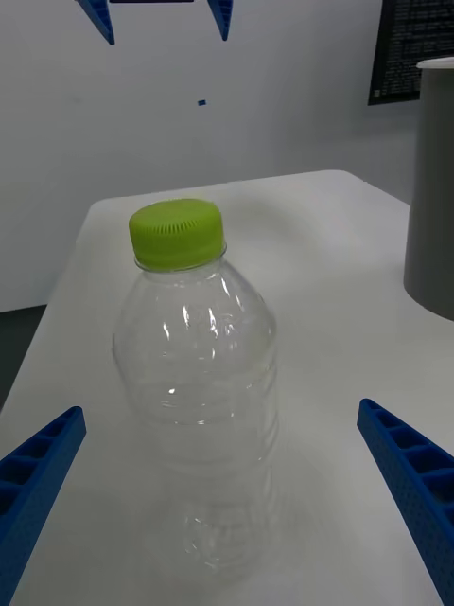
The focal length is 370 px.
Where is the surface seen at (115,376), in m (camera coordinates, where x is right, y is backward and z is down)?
(-0.102, -0.355, 0.067)

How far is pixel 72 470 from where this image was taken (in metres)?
0.272

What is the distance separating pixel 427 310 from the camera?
40.6 centimetres

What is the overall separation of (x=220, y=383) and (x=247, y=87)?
65.76 inches

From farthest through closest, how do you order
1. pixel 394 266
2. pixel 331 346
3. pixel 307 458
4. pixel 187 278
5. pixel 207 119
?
pixel 207 119, pixel 394 266, pixel 331 346, pixel 307 458, pixel 187 278

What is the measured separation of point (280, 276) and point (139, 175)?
1.312 metres

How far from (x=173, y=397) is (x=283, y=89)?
1.726 m

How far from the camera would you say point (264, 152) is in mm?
1675

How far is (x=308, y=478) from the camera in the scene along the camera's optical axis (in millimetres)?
256

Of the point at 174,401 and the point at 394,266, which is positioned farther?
the point at 394,266

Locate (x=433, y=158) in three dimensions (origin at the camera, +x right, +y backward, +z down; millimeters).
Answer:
(191, -332, -133)

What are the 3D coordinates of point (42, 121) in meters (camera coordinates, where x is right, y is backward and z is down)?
(-0.703, -1.431, -0.718)

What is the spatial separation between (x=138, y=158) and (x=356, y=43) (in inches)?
40.03

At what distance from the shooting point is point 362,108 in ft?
5.448

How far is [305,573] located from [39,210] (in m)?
1.725

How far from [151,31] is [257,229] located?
1186 millimetres

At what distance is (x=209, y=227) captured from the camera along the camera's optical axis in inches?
4.61

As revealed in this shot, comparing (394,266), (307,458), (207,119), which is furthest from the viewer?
(207,119)

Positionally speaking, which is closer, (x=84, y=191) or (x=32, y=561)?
(x=32, y=561)

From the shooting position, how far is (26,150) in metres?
1.469

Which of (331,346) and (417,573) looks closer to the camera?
(417,573)

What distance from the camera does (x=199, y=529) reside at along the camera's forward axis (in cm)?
23.2

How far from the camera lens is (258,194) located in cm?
79.0
